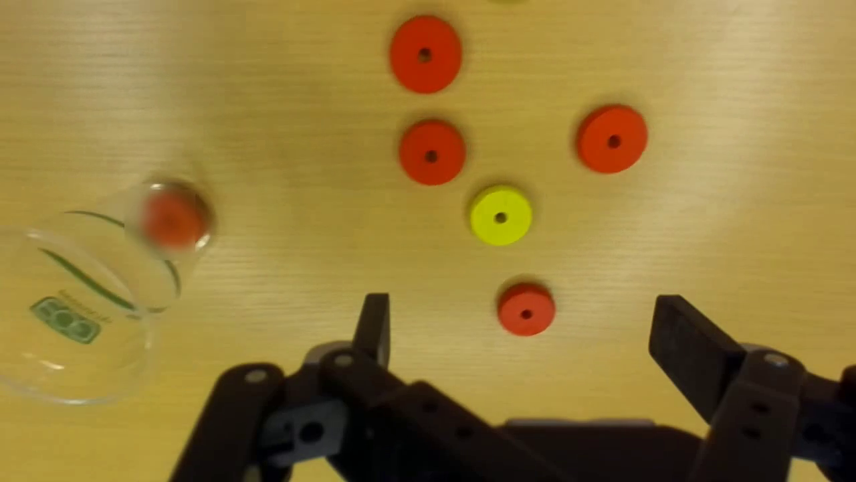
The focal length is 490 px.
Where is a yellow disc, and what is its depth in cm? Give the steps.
Location: (491, 228)
Edge pixels: (470, 215), (531, 215)
Span in pixels = 531 − 470 = 61 px
True span ≈ 3.6 cm
Depth = focal length × true span ÷ span in pixels = 490 × 3.6 ÷ 61 = 28.9 cm
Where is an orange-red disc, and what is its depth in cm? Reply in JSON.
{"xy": [175, 217], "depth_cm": 28.5}
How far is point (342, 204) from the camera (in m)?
0.302
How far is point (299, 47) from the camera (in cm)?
26.0
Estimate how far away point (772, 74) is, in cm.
25.7
